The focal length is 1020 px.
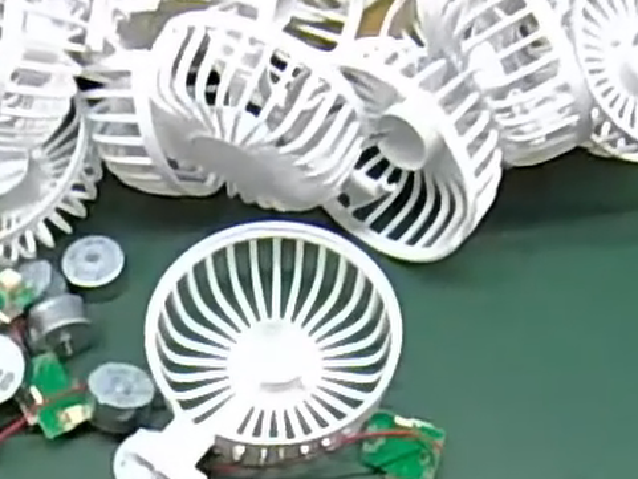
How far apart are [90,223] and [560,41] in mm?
192

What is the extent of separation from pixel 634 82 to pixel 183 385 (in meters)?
0.214

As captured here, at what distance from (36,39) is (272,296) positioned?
0.425 ft

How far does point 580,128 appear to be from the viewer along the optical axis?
15.11 inches

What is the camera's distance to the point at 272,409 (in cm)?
37.0

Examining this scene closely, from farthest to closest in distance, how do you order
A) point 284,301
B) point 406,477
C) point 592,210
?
point 592,210 > point 284,301 > point 406,477

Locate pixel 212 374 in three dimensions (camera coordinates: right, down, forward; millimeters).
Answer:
(-39, 50, 378)

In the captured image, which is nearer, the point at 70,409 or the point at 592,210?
the point at 70,409

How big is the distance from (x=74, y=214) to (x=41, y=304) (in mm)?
40

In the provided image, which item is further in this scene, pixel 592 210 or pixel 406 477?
pixel 592 210

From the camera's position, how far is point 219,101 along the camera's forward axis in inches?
15.83

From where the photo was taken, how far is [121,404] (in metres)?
0.355

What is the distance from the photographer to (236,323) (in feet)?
1.276

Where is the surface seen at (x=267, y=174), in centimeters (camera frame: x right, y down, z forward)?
(-1.9, -2.4, 37.9)

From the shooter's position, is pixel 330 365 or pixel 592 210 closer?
pixel 330 365

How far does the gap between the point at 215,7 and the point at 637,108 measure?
0.570 ft

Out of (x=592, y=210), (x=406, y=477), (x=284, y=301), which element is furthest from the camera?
(x=592, y=210)

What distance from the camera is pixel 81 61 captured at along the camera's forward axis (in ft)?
1.248

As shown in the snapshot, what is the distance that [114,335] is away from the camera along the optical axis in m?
0.394

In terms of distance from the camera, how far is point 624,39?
1.333ft

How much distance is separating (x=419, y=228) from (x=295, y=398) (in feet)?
0.292

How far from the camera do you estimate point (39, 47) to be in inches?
14.75

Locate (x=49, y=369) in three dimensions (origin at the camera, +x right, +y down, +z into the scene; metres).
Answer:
(-0.098, 0.047, 0.373)
